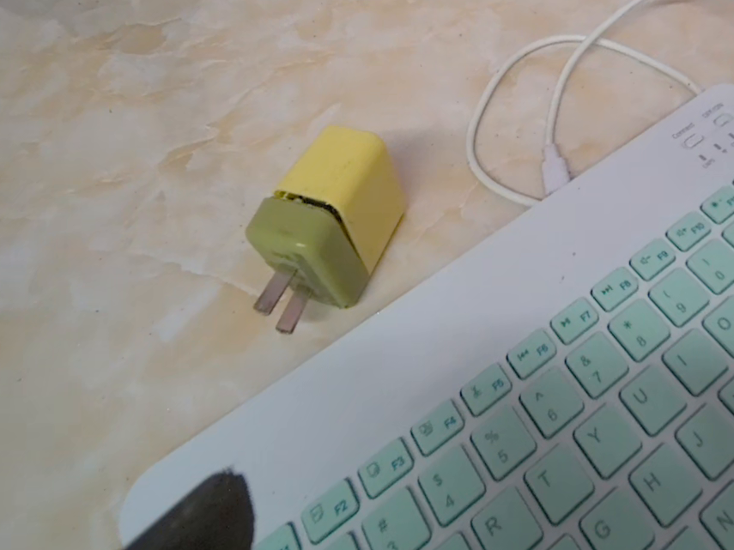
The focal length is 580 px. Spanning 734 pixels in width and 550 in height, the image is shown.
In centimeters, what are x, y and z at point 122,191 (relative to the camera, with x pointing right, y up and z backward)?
(-10.2, 3.8, -29.3)

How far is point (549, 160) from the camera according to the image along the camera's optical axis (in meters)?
0.227

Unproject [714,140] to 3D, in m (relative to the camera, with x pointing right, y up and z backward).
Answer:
(0.141, 0.050, -0.205)

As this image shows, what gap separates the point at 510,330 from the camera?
195 mm

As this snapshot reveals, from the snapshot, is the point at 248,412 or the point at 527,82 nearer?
the point at 248,412

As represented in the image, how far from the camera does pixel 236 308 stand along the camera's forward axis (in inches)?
9.41

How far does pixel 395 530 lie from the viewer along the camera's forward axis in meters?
0.178

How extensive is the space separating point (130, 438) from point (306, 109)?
145mm

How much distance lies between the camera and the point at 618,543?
153 mm

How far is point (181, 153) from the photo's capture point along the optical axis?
29.7 centimetres

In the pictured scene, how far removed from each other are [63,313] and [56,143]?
0.103m

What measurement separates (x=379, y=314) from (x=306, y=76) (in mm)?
143

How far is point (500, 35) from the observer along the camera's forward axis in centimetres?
27.9

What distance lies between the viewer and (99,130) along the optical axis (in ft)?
1.057

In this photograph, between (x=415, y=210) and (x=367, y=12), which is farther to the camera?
(x=367, y=12)

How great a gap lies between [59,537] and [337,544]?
8.4 centimetres

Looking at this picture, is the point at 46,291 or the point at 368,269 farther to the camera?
the point at 46,291

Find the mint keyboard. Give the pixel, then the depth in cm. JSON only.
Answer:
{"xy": [706, 360], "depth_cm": 16.5}
